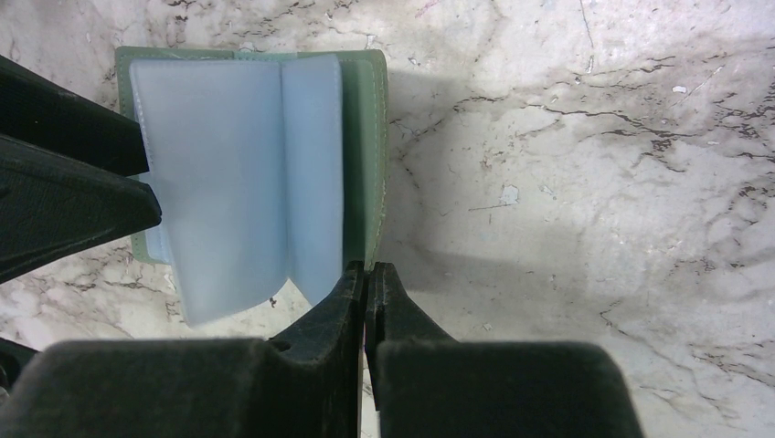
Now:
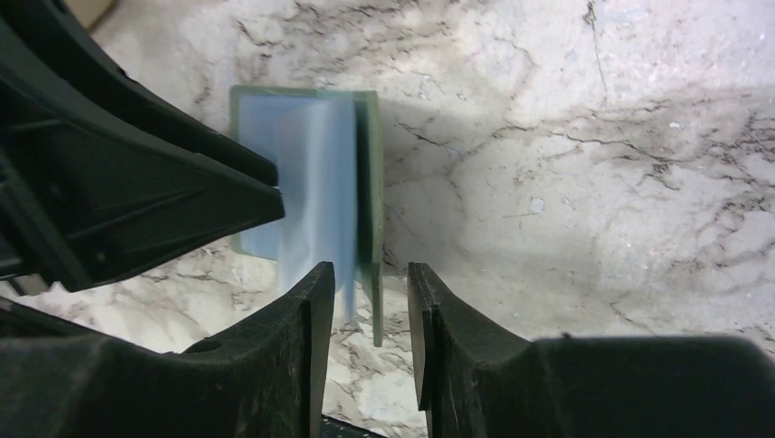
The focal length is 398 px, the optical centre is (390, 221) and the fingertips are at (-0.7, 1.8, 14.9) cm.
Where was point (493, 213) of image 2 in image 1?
[458, 205]
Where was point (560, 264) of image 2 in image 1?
[539, 266]
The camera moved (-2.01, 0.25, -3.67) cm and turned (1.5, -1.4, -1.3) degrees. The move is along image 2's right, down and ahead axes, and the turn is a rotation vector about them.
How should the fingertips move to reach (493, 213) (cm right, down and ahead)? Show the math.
Same point in image 1: (458, 205)
Lens distortion: small
Without the rotation = (458, 205) rotated by (-1.5, 1.4, 1.3) degrees = (468, 217)
Shift in x = 468 - 493 = -25 px
Pixels from centre = 468 - 390 = 78 px
Depth = (focal length · move right - pixels from centre · move ahead) / shift = (398 · (-2.01) - 78 · (-3.67)) / (-25) = (-799.98 - (-286.26)) / (-25) = -513.72 / (-25) = 20.5 cm
Right of the camera = (x - centre x) · depth / focal length = (493 - 390) · 20.5 / 398 = 5.3 cm
Down from the camera = (y - centre y) · depth / focal length = (213 - 221) · 20.5 / 398 = -0.4 cm
Offset = (right, down, depth) - fingertips = (5.3, -0.4, 20.5) - (-0.7, 1.8, 14.9) = (6.0, -2.2, 5.6) cm
Between the fingers? no
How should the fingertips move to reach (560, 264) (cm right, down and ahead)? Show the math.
Same point in image 1: (539, 266)
Lens distortion: small
Without the rotation = (539, 266) rotated by (-1.5, 1.4, 1.3) degrees = (550, 281)
Shift in y = 281 - 264 = 17 px
Pixels from centre = 281 - 221 = 60 px
Depth = (focal length · move down - pixels from centre · move ahead) / shift = (398 · 0.25 - 60 · (-3.67)) / 17 = (99.5 - (-220.2)) / 17 = 319.7 / 17 = 18.8 cm
Right of the camera = (x - centre x) · depth / focal length = (560 - 390) · 18.8 / 398 = 8.0 cm
Down from the camera = (y - centre y) · depth / focal length = (264 - 221) · 18.8 / 398 = 2.0 cm
Offset = (right, down, depth) - fingertips = (8.0, 2.0, 18.8) - (-0.7, 1.8, 14.9) = (8.7, 0.2, 3.9) cm
Between the fingers? no
